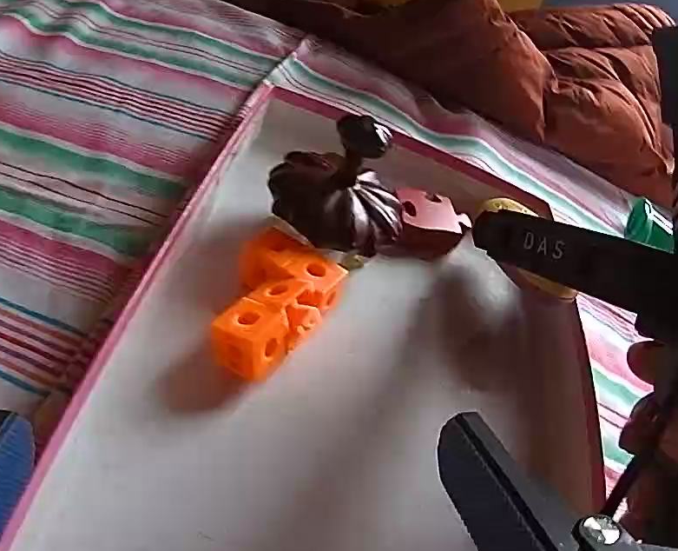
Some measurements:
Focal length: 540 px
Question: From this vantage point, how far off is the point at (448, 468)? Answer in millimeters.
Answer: 110 mm

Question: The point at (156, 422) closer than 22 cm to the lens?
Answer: yes

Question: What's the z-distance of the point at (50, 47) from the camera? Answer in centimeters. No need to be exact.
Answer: 31 cm

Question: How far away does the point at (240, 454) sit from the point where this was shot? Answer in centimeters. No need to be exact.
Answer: 17 cm

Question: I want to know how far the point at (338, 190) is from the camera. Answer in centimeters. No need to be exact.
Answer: 23 cm

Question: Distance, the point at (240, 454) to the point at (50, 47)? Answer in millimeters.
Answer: 309 mm

